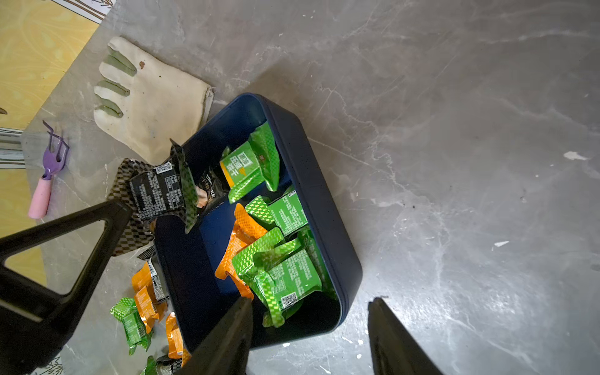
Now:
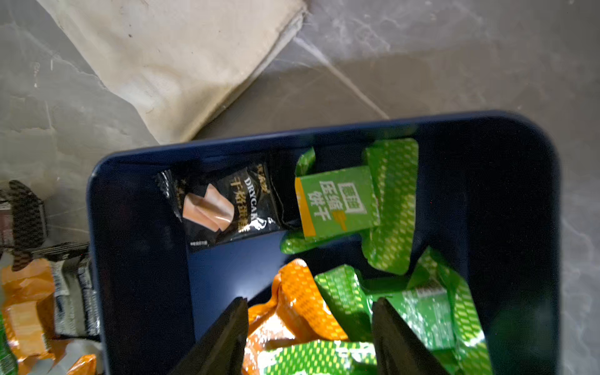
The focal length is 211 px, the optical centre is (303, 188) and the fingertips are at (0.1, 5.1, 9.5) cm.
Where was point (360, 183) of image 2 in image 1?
[246, 150]
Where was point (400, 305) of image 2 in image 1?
[283, 203]
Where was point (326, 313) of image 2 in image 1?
[256, 225]
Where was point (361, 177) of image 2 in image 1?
[246, 148]
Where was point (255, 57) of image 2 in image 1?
[198, 119]
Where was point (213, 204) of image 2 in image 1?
[199, 195]
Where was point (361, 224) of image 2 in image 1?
[252, 169]
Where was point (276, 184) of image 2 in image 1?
[215, 171]
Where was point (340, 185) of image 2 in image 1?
[238, 155]
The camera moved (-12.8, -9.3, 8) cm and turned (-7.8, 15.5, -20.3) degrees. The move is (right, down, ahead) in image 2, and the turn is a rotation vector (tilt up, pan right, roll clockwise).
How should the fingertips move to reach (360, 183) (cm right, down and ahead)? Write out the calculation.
Match in image 1: (246, 150)
Lens distortion: small
With the camera's turn undone = (246, 150) rotated by (7.8, -15.5, 20.3) degrees = (201, 82)
Disparity in x = 201 - 360 = -159 px
Pixels from centre = 201 - 303 = -102 px
Depth = (focal length * move right - pixels from centre * move ahead) / disparity = (211 * (-12.8) - (-102) * 8) / (-159) = (-2700.8 - (-816)) / (-159) = -1884.8 / (-159) = 11.9 cm
Right of the camera = (x - centre x) * depth / focal length = (360 - 303) * 11.9 / 211 = 3.2 cm
Down from the camera = (y - centre y) * depth / focal length = (183 - 188) * 11.9 / 211 = -0.3 cm
From the fingertips = (right, down, depth) - fingertips = (3.2, -0.3, 11.9) - (0.1, 5.1, 9.5) = (3.1, -5.4, 2.4) cm
Between the fingers? no
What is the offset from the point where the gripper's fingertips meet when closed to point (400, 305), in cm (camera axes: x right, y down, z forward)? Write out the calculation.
Match in image 1: (283, 203)
Lens distortion: small
With the camera's turn undone = (283, 203) rotated by (7.8, -15.5, 20.3) degrees = (224, 156)
Disparity in x = 224 - 400 = -176 px
Pixels from centre = 224 - 303 = -79 px
Depth = (focal length * move right - pixels from centre * move ahead) / disparity = (211 * (-12.8) - (-79) * 8) / (-176) = (-2700.8 - (-632)) / (-176) = -2068.8 / (-176) = 11.8 cm
Right of the camera: about 5.4 cm
Down from the camera: about 6.1 cm
From the fingertips = (right, down, depth) - fingertips = (5.4, 6.1, 11.8) - (0.1, 5.1, 9.5) = (5.3, 1.0, 2.3) cm
Between the fingers? no
